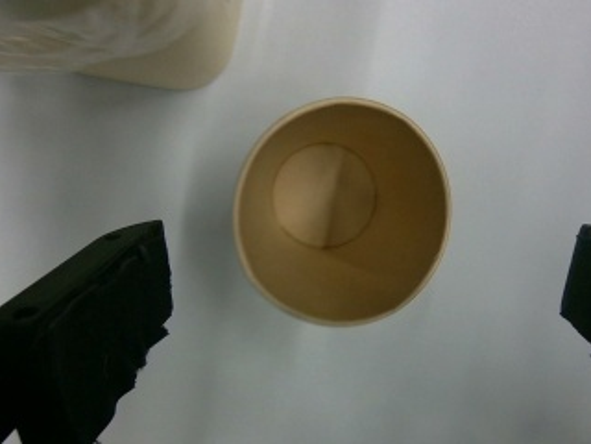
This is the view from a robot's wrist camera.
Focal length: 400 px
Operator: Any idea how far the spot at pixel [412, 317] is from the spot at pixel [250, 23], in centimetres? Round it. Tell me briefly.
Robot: 18 cm
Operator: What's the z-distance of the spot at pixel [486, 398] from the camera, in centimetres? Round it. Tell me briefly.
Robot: Close to 23 cm.
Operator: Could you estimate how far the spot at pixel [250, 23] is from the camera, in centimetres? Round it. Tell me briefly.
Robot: The depth is 20 cm.
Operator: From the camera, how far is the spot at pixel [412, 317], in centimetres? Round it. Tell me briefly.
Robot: The camera is 22 cm from the spot at pixel [412, 317].
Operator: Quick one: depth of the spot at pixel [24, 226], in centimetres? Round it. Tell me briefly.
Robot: Its depth is about 21 cm.
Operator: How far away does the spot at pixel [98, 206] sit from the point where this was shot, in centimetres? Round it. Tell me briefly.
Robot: Roughly 21 cm from the viewpoint.
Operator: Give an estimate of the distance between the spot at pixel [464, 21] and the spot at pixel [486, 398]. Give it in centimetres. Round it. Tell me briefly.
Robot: Best guess: 21 cm.
